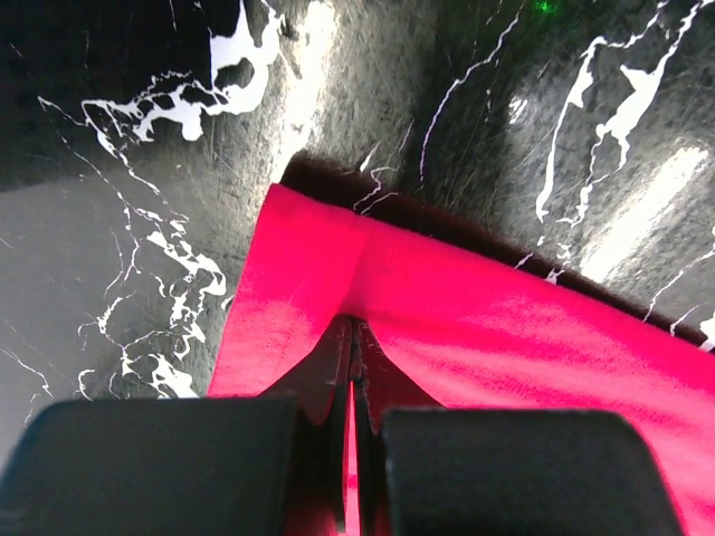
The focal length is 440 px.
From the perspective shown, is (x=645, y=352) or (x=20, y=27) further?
(x=645, y=352)

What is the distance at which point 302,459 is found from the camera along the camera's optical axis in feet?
0.135

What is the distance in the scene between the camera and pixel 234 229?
0.137 m

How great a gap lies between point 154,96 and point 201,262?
5.4 cm

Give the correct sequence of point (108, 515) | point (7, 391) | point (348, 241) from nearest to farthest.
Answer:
point (108, 515)
point (348, 241)
point (7, 391)

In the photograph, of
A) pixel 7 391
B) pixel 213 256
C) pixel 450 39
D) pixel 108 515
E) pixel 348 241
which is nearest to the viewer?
pixel 108 515

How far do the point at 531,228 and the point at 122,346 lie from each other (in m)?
0.168

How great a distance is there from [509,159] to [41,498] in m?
0.108

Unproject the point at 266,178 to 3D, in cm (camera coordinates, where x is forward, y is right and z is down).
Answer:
(12.4, -2.6, -2.7)

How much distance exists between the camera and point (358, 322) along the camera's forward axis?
13.8cm

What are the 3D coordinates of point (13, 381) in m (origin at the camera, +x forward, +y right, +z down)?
(0.218, -0.175, 0.055)

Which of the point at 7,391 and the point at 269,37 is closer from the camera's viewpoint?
the point at 269,37

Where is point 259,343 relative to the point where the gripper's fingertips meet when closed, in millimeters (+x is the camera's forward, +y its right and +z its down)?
(6, -33, 6)

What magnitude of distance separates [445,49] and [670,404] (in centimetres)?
13.5

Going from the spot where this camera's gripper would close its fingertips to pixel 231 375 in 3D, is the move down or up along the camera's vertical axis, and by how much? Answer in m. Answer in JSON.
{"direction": "down", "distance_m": 0.021}

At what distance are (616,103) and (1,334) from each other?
0.816ft

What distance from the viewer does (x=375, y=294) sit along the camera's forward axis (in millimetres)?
134

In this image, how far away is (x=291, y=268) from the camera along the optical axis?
131mm

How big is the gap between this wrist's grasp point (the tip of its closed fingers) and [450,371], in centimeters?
3.7

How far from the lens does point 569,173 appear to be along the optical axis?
108 mm

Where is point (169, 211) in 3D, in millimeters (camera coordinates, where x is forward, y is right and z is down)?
(137, -60, -19)

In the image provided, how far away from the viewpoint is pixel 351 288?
13.3 cm

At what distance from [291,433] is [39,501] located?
0.056 ft

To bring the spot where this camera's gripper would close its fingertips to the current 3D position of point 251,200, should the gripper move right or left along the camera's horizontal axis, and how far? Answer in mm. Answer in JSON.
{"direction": "left", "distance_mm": 30}

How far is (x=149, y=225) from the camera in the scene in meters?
0.142

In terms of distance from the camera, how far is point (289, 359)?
15.8 centimetres
